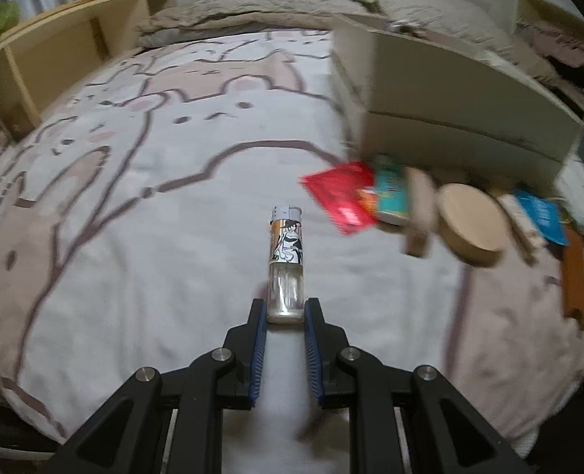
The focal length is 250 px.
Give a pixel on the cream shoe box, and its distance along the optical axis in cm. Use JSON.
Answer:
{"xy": [450, 98], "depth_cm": 15.4}

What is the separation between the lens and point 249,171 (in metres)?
0.201

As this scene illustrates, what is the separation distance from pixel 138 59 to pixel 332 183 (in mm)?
786

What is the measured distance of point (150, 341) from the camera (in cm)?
11.4

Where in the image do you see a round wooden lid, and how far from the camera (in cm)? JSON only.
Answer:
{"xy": [472, 224], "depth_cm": 14.6}

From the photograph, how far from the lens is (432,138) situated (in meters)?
0.188

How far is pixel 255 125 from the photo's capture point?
0.824ft

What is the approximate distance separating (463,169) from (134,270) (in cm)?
30.0

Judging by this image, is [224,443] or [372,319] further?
[372,319]

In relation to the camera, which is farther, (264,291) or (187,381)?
(264,291)

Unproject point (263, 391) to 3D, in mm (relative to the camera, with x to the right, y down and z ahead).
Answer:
(-13, 75, 104)

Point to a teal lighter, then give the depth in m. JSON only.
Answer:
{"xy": [392, 195], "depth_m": 0.171}

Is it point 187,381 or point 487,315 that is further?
point 487,315

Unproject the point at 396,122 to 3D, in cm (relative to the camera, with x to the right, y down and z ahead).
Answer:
(8.8, -9.6, 18.2)

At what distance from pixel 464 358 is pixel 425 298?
0.047 metres

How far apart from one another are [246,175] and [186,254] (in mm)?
83

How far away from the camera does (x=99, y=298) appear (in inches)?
4.96

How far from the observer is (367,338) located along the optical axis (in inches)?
4.71

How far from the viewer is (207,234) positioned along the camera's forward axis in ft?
0.525

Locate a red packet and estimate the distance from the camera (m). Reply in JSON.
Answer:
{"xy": [341, 195], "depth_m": 0.182}

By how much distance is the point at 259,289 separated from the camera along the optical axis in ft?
0.450

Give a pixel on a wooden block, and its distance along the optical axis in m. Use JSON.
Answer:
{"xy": [418, 212], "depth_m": 0.148}
